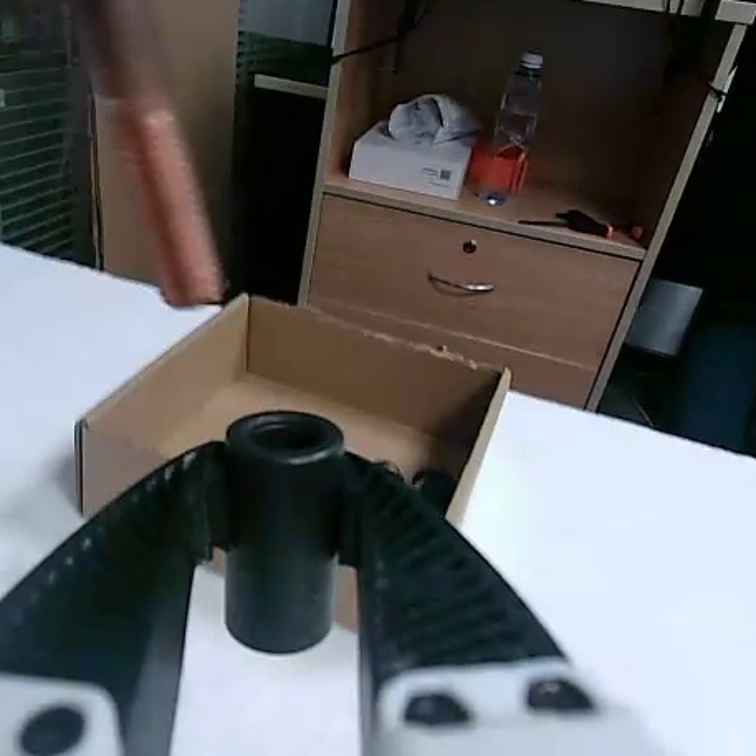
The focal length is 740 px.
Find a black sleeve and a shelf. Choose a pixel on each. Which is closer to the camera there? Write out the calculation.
Black sleeve: pixel (283, 526), depth ≈ 12.3 cm
Shelf: pixel (490, 210), depth ≈ 116.9 cm
Comparison: 12.3 < 116.9
Closer: black sleeve
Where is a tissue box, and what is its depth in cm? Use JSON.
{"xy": [416, 167], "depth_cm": 119.7}
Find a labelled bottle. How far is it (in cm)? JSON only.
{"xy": [510, 128], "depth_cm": 115.8}
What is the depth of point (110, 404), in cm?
31.1
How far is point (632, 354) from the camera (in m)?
2.080
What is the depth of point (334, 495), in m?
0.127
